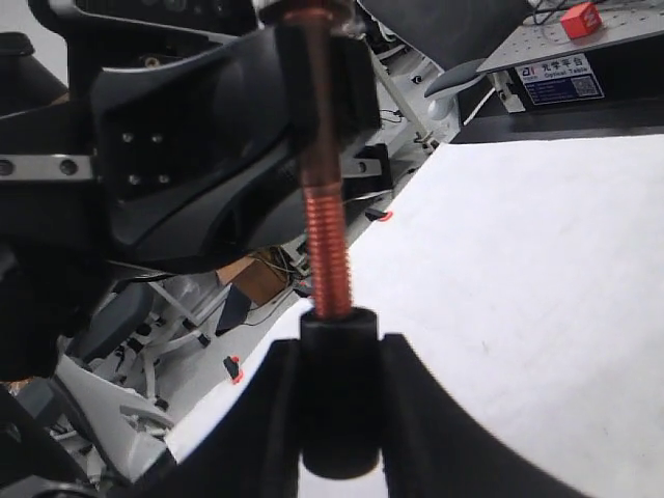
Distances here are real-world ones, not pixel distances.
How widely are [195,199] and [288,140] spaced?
0.122 ft

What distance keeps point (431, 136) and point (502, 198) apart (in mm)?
1072

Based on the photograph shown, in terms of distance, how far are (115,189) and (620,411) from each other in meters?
0.320

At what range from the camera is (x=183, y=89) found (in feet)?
0.381

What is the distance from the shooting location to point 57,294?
17.0cm

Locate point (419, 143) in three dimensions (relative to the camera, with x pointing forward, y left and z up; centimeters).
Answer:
(160.4, -26.6, 26.2)

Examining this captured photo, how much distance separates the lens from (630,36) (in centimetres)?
50.2

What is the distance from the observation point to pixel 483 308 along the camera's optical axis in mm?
439

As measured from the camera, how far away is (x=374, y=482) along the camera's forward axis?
42.4 cm

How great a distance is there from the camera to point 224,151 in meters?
0.116

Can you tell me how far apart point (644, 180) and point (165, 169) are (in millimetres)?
432

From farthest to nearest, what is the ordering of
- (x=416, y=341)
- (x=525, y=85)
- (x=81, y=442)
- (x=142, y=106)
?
(x=81, y=442)
(x=525, y=85)
(x=416, y=341)
(x=142, y=106)

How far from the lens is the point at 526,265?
1.463 feet

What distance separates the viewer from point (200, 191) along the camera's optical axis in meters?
0.124

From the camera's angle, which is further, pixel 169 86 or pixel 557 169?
pixel 557 169

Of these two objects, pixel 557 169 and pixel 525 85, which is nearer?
pixel 557 169

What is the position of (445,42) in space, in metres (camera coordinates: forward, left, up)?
(1.076, -0.232, 0.389)
